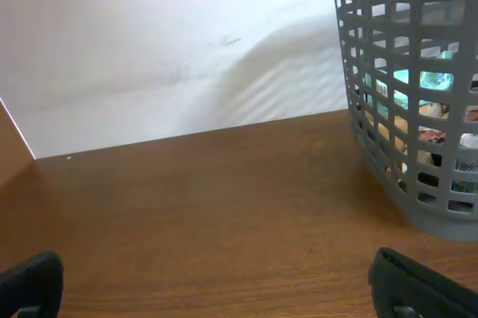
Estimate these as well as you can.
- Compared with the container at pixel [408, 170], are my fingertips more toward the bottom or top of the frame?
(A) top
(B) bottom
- (B)
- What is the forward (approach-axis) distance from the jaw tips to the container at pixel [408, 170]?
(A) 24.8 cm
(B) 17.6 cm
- (B)
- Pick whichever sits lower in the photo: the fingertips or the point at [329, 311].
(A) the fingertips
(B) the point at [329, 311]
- (B)
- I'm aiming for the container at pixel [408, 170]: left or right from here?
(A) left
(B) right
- (B)
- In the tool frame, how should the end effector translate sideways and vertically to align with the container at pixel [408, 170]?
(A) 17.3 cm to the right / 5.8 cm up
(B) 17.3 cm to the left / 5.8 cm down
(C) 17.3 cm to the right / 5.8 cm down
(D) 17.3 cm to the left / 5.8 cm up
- (C)
